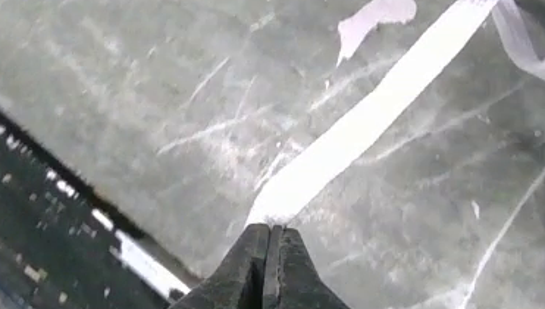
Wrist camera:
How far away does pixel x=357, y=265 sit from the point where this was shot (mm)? 234 mm.
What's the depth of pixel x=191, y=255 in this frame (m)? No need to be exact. 0.26 m.
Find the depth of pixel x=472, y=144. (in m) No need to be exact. 0.21 m.
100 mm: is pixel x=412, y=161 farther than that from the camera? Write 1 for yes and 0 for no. 1
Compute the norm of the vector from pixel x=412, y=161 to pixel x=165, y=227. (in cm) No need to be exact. 10 cm.
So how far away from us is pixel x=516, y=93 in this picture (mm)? 208 mm.
